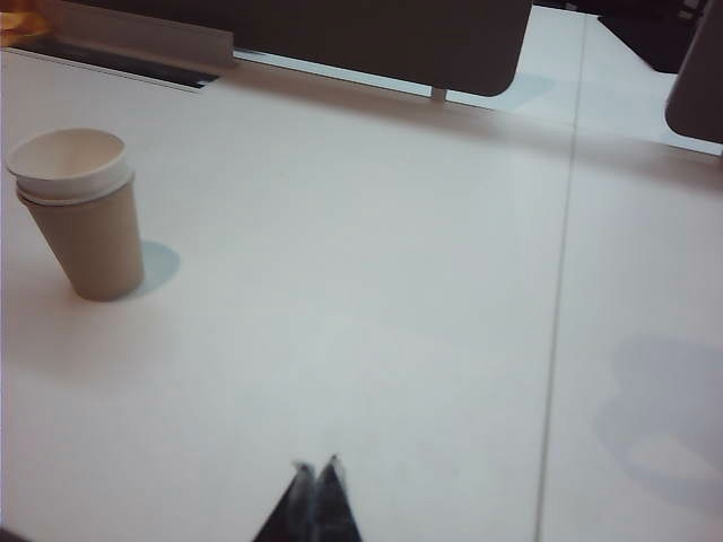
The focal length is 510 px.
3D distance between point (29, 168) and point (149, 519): 24.9 centimetres
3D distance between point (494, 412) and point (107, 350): 27.5 centimetres
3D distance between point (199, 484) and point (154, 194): 32.6 centimetres
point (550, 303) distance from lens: 44.2 centimetres
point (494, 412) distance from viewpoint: 35.0 centimetres
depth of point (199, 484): 29.7 centimetres
